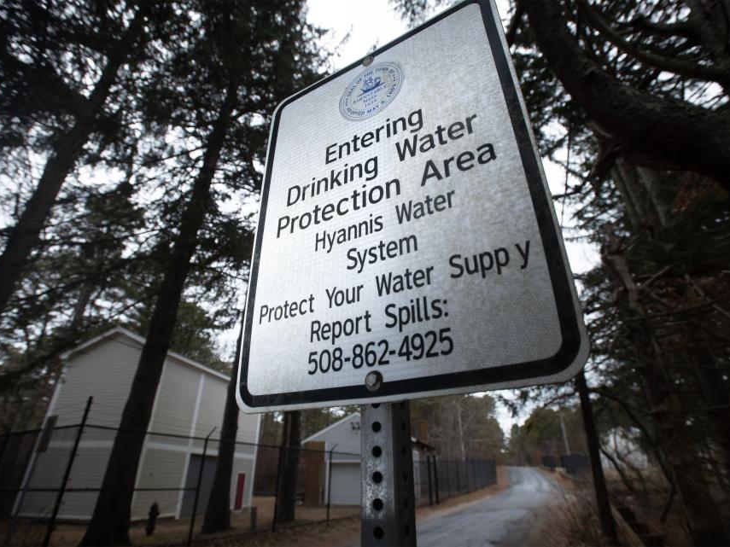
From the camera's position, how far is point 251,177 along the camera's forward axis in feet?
26.7

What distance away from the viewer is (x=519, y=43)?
4.18m

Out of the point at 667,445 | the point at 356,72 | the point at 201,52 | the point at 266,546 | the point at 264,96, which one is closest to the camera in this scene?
the point at 356,72

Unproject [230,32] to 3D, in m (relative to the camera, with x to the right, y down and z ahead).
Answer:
(-2.08, -3.72, 5.82)

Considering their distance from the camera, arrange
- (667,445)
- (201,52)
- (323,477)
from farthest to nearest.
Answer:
(323,477)
(201,52)
(667,445)

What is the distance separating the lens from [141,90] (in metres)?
6.00

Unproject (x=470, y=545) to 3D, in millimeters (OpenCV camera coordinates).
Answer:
(2571, 6587, 8966)

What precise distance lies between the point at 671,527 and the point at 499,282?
29.3 ft

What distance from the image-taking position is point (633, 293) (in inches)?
184

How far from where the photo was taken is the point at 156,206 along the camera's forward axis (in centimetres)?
736

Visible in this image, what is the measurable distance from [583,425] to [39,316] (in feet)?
33.7

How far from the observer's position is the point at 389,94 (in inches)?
46.2

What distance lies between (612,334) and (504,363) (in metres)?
6.88

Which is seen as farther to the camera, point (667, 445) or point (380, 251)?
point (667, 445)

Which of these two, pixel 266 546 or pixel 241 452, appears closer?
pixel 266 546

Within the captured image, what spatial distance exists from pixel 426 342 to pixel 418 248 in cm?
23

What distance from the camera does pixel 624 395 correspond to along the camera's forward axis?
808 centimetres

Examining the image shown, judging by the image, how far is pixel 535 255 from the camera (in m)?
0.73

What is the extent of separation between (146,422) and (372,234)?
30.7 feet

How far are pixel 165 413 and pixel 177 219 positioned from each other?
11527 mm

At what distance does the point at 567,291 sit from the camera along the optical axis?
678 mm

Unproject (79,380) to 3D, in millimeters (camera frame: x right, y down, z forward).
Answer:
(-11937, 4477, 15927)
